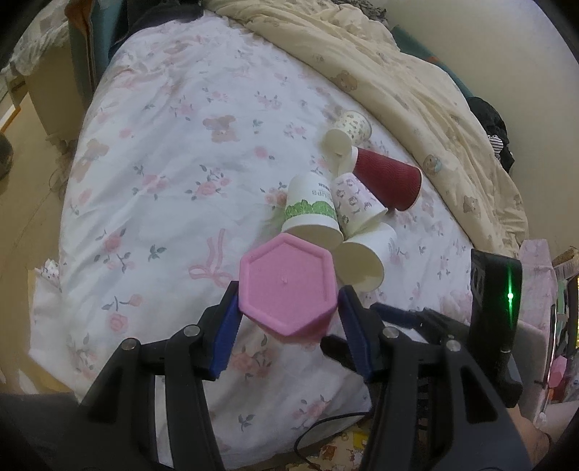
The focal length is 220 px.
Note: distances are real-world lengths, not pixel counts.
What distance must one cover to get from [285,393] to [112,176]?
0.310m

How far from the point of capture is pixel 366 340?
7.3cm

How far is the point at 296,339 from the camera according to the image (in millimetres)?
99

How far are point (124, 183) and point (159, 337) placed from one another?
0.569ft

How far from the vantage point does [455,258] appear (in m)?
0.386

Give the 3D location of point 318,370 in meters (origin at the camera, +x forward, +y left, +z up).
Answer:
(0.219, -0.031, -0.158)

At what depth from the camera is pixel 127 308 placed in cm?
16.2

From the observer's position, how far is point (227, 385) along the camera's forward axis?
174 mm

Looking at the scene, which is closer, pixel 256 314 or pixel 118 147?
pixel 256 314

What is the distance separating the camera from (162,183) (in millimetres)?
231

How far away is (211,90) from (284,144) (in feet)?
0.548

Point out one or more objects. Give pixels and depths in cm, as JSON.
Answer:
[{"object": "pink hexagonal cup", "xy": [288, 288], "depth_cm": 10.2}, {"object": "beige quilt", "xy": [416, 73], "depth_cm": 62.3}]

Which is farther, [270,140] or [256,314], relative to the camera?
[270,140]

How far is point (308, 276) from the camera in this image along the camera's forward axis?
10.5cm

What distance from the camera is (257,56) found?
0.402 m

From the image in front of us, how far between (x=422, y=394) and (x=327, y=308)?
0.289ft

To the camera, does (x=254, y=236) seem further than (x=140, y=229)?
Yes

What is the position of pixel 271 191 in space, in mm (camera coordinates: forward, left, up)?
(289, 26, 54)
